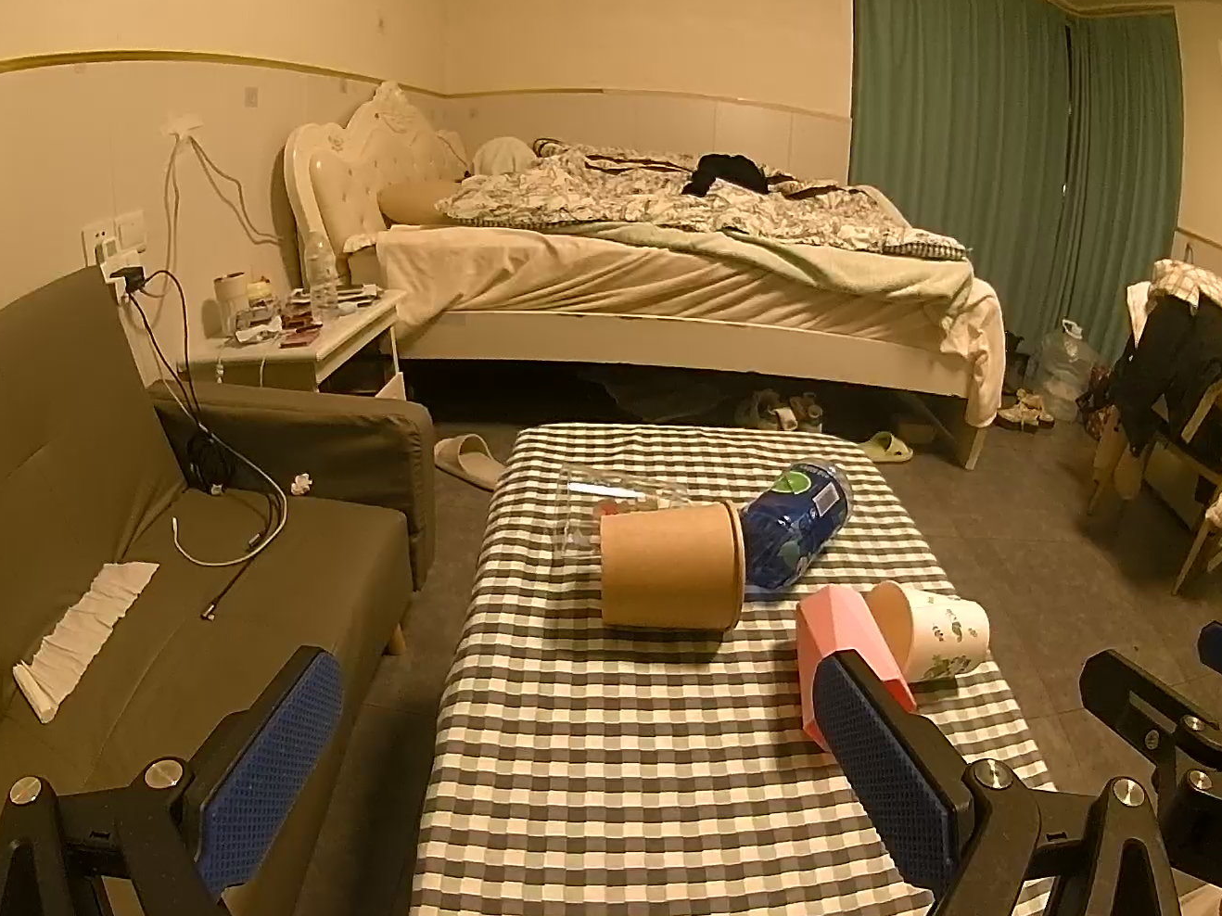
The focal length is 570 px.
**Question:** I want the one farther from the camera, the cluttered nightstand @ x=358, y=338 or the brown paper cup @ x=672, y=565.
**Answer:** cluttered nightstand

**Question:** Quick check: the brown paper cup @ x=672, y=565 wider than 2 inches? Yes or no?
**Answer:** Yes.

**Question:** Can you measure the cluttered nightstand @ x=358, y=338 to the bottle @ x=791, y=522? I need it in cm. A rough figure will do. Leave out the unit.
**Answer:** 109

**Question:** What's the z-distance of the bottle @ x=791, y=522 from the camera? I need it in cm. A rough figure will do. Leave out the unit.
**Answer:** 39

